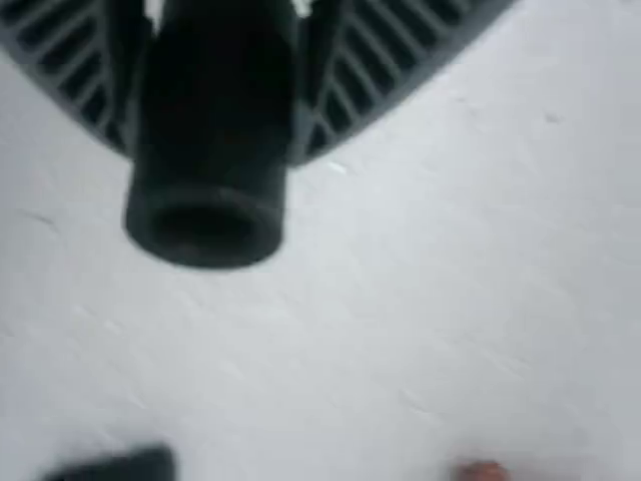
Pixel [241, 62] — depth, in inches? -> approximately 2.4 inches
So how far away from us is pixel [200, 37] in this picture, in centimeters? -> approximately 6.2 centimeters
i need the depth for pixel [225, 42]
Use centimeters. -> approximately 6.2 centimeters
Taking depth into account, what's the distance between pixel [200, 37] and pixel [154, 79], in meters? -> approximately 0.009 meters
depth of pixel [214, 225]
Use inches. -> approximately 2.6 inches
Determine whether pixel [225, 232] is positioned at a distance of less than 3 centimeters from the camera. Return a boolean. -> false
